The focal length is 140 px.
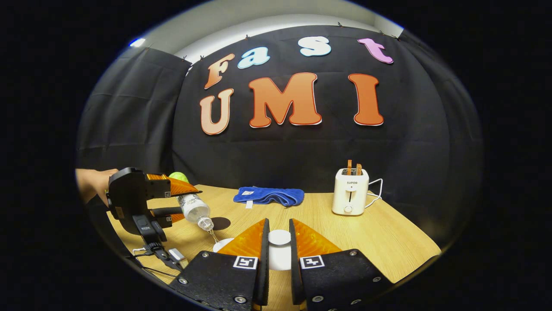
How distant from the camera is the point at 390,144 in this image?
17.81 inches

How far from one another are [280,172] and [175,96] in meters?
1.221

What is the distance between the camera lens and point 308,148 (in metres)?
0.602

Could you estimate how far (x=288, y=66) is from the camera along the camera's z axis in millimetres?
570

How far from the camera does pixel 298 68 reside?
1.818 feet

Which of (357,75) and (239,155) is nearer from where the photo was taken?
(357,75)

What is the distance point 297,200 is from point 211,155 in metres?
0.596

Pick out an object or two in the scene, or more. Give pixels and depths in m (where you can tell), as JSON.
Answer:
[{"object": "cream toaster", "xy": [350, 191], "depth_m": 0.377}, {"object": "wooden table", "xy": [387, 242]}, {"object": "white teacup lid", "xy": [280, 238]}, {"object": "blue towel", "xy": [269, 196], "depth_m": 0.585}, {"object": "tilted bottle", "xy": [195, 209], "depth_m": 0.215}]

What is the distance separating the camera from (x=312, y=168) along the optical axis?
0.617 meters

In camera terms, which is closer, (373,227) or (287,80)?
(373,227)

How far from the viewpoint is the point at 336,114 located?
0.528 metres

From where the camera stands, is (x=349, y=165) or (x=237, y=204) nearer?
(x=349, y=165)

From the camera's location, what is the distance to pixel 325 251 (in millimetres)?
77

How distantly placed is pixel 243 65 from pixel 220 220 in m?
0.971

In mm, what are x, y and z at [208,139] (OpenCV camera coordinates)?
(-434, -140, 782)

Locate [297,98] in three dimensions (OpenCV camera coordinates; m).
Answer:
(0.094, -0.321, 0.574)

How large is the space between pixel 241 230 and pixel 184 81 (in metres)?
1.458

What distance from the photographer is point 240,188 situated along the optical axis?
721 millimetres
